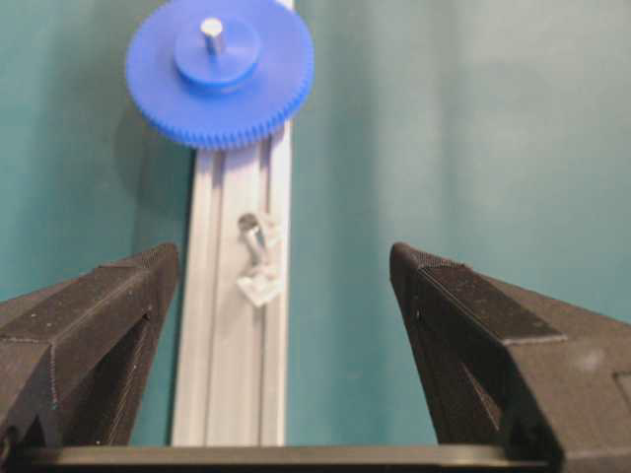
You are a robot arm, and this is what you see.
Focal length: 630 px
Is distance camera to the spot at pixel (605, 136) smaller than 30 cm? Reply YES or NO.
Answer:
NO.
Range to the spot at pixel (409, 79) in cm? Reply in plain English.
Answer:
Estimated at 46.4 cm.
Distance of the spot at pixel (570, 335) from the lens in cm? Reply in plain English.
Answer:
I'd say 9.8 cm.
